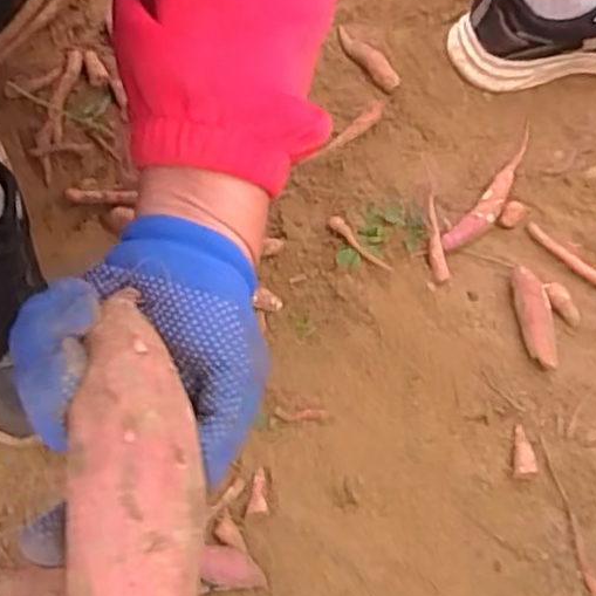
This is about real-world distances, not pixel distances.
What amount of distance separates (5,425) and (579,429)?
1.361 ft

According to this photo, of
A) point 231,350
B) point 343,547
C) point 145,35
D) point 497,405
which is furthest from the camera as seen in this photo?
point 497,405

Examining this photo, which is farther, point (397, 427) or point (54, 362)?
point (397, 427)

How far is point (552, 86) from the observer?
2.257ft

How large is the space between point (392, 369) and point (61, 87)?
0.38 metres

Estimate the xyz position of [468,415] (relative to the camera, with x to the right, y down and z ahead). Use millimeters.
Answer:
(129, 89, 545)

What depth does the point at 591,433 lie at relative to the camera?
1.756 ft

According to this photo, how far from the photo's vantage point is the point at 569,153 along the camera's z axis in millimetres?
643

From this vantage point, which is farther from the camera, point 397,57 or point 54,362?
point 397,57

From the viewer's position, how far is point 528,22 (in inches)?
24.63

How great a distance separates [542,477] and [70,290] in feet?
1.23

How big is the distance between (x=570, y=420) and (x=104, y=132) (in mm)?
453

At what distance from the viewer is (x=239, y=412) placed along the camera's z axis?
0.31m

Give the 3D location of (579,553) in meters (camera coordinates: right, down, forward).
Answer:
(0.199, 0.180, 0.499)

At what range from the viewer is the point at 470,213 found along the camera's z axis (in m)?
0.60

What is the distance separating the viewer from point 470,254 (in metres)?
0.60

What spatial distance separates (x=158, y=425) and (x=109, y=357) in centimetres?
3.7

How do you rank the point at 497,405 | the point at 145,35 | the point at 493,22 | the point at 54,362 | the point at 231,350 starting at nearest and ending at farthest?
the point at 54,362
the point at 231,350
the point at 145,35
the point at 497,405
the point at 493,22

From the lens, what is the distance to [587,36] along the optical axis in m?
0.63

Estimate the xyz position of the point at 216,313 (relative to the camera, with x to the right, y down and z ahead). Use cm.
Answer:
(-3.6, 0.7, 32.0)

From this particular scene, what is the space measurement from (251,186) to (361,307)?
0.23 m

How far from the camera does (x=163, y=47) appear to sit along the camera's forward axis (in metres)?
0.34

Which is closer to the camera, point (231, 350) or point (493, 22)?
point (231, 350)
